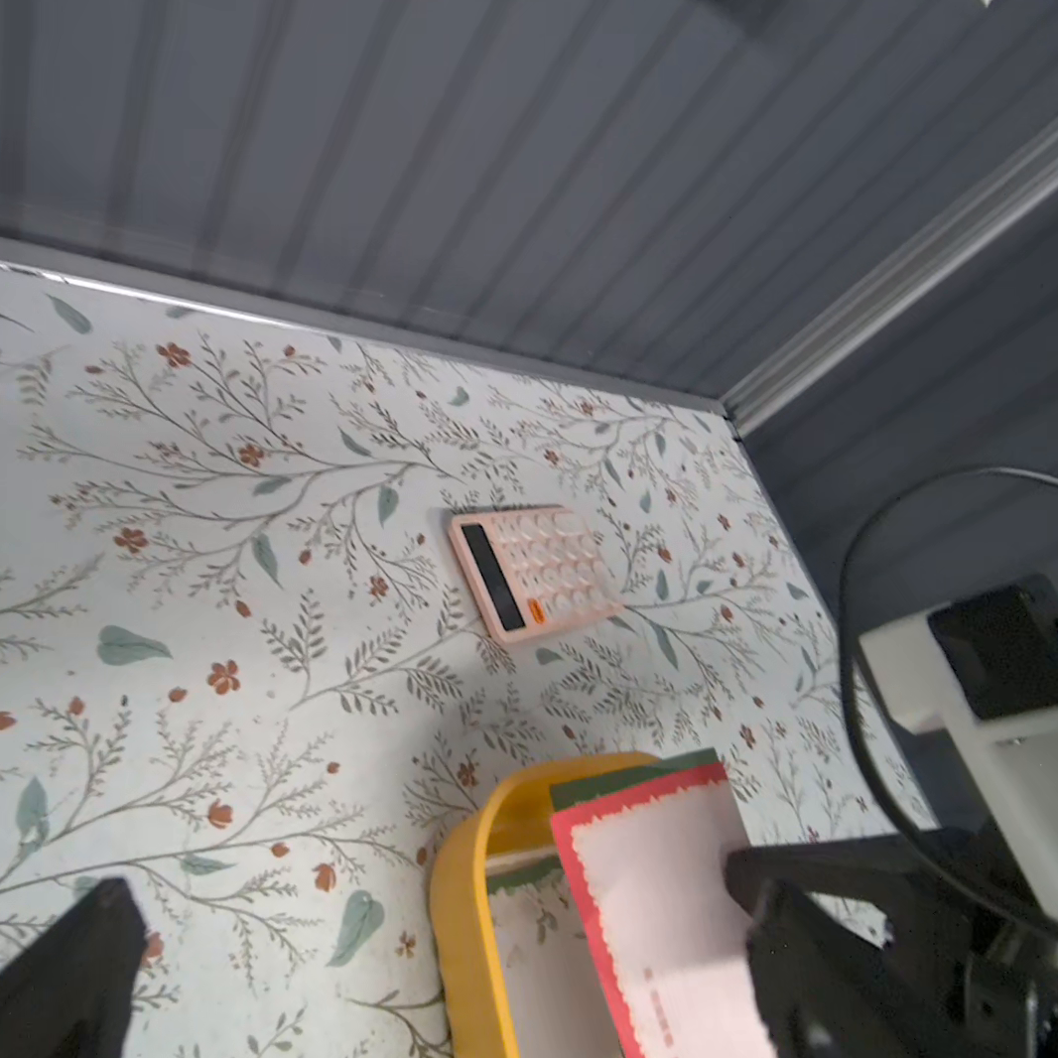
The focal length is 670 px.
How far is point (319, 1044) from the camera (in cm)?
27.3
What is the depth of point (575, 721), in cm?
42.9
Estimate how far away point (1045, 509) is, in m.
0.593
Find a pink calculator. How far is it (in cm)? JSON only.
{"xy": [526, 552], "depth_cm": 45.8}
